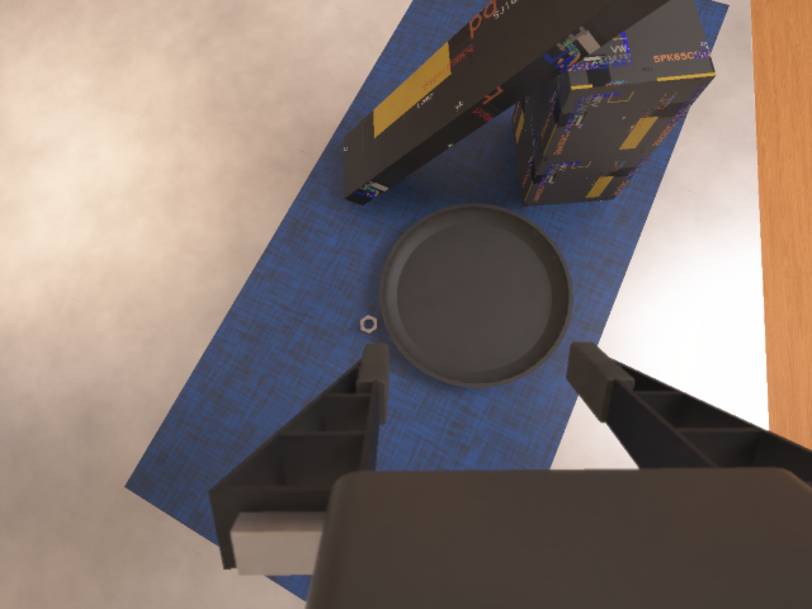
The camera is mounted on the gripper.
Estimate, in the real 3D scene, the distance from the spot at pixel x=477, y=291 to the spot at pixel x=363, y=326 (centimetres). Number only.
9.4
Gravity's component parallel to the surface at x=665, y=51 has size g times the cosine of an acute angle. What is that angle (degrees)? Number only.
90
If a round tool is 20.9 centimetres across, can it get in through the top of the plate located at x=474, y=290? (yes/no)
no
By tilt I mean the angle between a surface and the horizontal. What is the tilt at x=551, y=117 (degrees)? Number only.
90
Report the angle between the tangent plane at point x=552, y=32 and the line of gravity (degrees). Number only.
46
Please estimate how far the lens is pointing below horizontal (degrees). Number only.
75
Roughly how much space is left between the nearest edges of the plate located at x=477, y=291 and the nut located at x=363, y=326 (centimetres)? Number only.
0.7
